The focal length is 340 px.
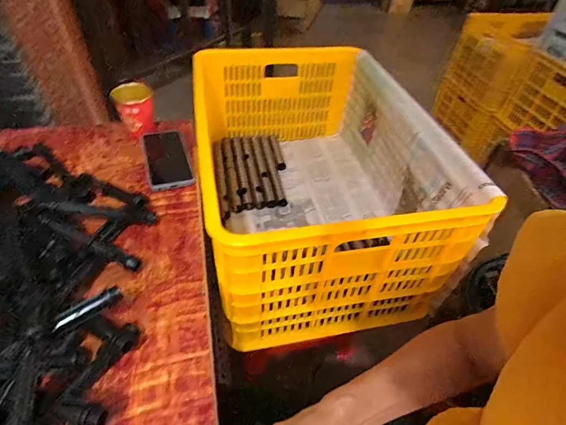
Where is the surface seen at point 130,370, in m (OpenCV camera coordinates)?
(-0.171, 0.177, 0.386)

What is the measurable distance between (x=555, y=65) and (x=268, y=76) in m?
1.121

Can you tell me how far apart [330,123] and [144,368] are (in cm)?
81.8

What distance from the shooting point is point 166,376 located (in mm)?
385

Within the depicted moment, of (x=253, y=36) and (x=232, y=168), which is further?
(x=253, y=36)

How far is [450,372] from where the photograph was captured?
35.2 centimetres

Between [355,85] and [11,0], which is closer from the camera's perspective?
[355,85]

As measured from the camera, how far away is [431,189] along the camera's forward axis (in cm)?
59.4

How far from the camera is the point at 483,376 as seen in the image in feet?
1.153

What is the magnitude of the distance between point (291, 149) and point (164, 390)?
2.334 feet

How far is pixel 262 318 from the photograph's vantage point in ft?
1.862

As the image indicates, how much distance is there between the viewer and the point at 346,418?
0.972 ft

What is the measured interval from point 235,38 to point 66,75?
1.184 m

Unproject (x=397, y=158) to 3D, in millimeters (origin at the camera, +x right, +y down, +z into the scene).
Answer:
(238, -112, 716)

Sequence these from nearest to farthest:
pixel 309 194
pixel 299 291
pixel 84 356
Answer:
pixel 84 356
pixel 299 291
pixel 309 194

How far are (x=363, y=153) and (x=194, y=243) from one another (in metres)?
0.531

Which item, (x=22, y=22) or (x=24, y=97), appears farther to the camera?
(x=24, y=97)

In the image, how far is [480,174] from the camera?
1.695 ft

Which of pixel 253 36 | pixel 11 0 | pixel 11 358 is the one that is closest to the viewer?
pixel 11 358

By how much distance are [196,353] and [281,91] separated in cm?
70.8

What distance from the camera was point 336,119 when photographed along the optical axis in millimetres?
1010

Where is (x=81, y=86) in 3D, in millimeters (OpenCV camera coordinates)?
(-892, -557, 1535)

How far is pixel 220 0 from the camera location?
2016mm
